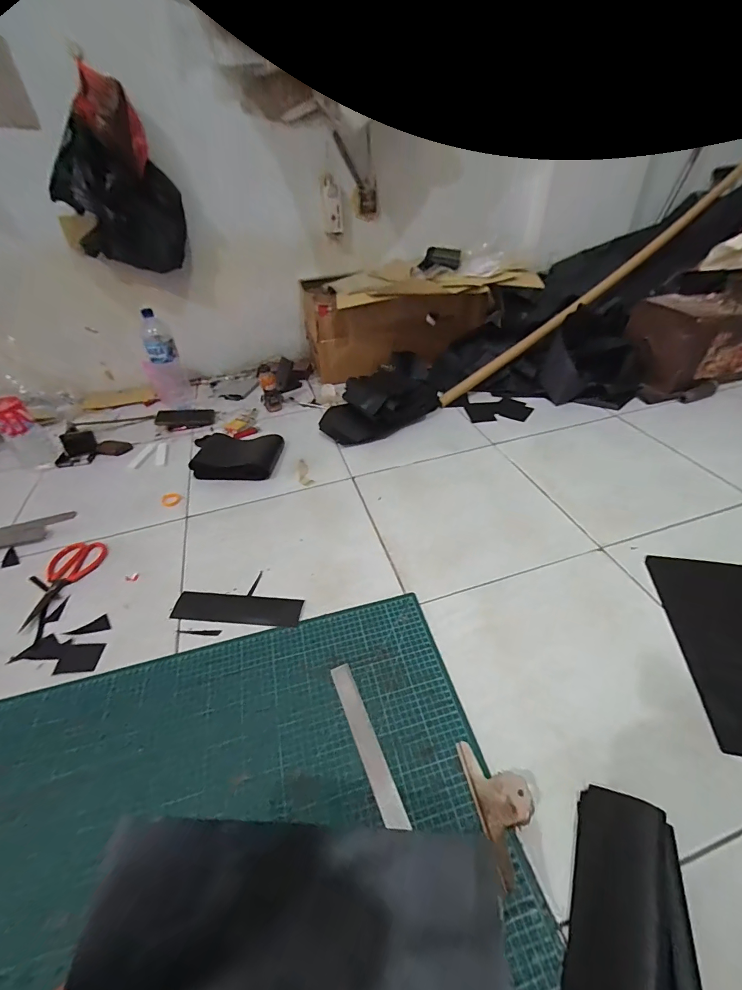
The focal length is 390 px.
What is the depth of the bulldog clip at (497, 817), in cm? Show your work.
Edge pixels: (463, 741), (511, 888)
Actual size across the line of sight ≈ 18.3 cm
Size in pixels = √((511 − 463)² + (888 − 741)²) = 155 px
Distance = focal length × actual size ÷ size in pixels = 390 × 18.3 ÷ 155 = 46.0 cm
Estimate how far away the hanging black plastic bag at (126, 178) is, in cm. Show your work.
Edge pixels: (75, 61), (183, 264)
Actual size across the line of sight ≈ 62.9 cm
Size in pixels = √((183 − 75)² + (264 − 61)²) = 230 px
Distance = focal length × actual size ÷ size in pixels = 390 × 62.9 ÷ 230 = 106.7 cm
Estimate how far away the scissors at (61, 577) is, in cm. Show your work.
Edge pixels: (19, 629), (108, 550)
Actual size across the line of sight ≈ 23.3 cm
Size in pixels = √((108 − 19)² + (629 − 550)²) = 119 px
Distance = focal length × actual size ÷ size in pixels = 390 × 23.3 ÷ 119 = 76.4 cm
